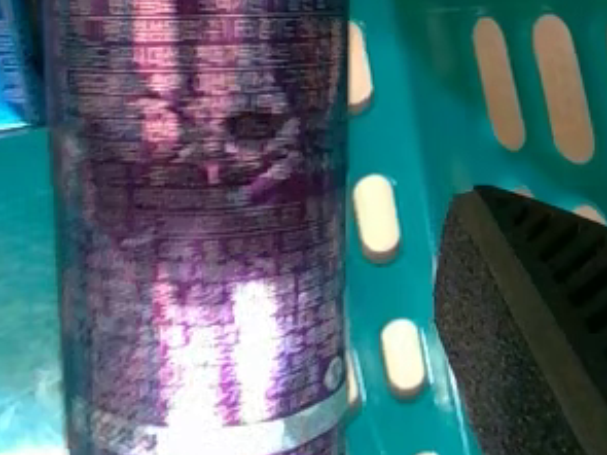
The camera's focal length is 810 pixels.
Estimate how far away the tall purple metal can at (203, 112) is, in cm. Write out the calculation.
Physical size ~ 4.8 cm
Edges: (48, 114), (344, 112)
Size in the image = sqrt((344 - 48)**2 + (114 - 112)**2) = 296 px
Depth = focal length * physical size / size in the image = 810 * 4.8 / 296 = 13.1 cm
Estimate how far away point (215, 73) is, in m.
0.12
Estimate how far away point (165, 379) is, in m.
0.13
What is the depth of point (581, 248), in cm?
10.0
